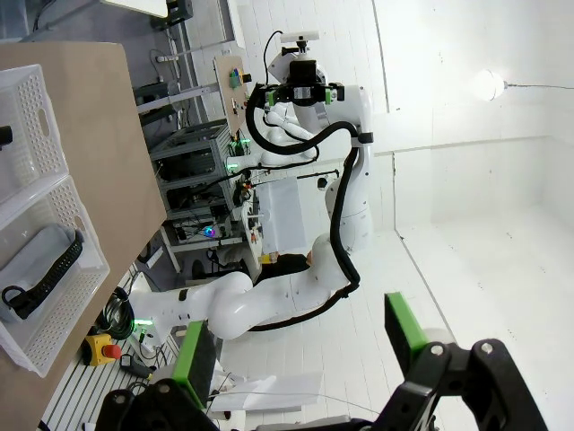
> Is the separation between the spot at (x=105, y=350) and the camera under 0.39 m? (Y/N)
N
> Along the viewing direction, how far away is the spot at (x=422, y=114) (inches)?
134.0 in
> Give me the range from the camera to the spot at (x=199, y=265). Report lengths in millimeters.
2923 mm
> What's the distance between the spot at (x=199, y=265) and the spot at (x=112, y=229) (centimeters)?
225.9 cm
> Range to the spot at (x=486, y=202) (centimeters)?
375.4 cm
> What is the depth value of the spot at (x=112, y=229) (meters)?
0.722 m
